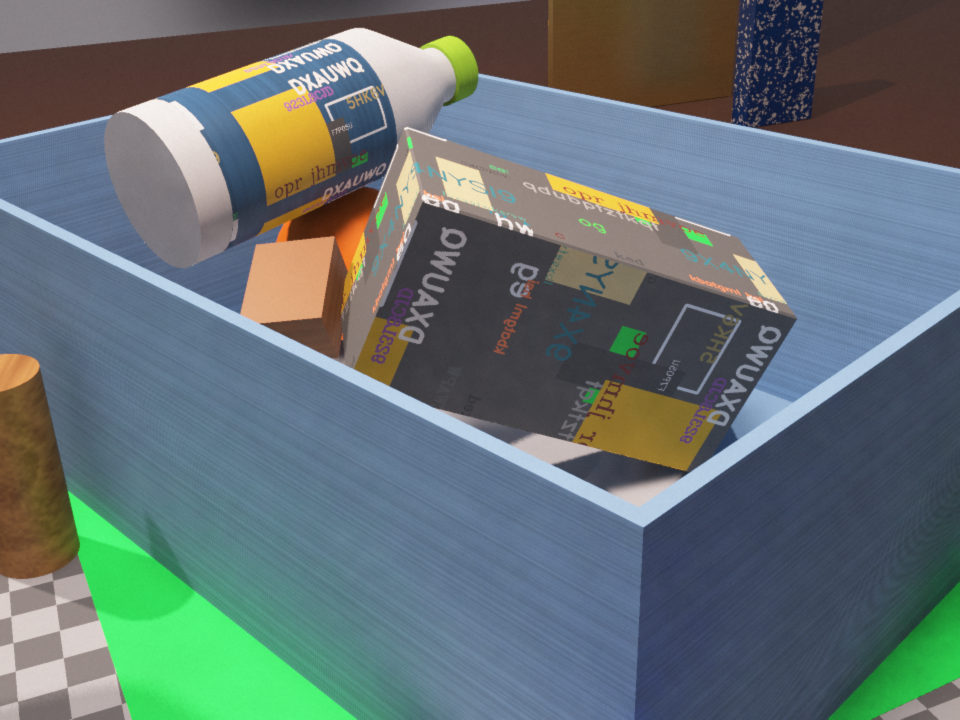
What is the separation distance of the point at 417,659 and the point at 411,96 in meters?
0.266

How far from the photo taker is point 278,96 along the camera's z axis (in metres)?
0.449

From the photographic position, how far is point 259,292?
1.330 feet

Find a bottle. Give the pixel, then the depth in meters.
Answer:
(275, 138), 0.443 meters

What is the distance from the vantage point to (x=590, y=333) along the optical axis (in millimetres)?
382

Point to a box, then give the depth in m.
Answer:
(556, 307), 0.374 m

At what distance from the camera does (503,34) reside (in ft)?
14.630

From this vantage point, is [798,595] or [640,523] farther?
[798,595]

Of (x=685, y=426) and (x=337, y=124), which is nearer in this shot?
(x=685, y=426)

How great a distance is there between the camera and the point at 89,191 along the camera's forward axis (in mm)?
521

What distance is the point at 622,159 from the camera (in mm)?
524

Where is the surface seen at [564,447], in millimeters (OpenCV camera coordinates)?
(35, 36, 466)

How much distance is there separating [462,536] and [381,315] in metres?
0.116

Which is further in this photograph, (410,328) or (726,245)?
(726,245)

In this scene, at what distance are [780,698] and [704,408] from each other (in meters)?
0.127

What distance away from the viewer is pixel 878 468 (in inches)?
11.95

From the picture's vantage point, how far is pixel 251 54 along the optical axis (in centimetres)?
424.4

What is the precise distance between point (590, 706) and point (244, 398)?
0.436 ft

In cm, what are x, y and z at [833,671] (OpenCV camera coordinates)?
(10.3, 9.0, 32.7)
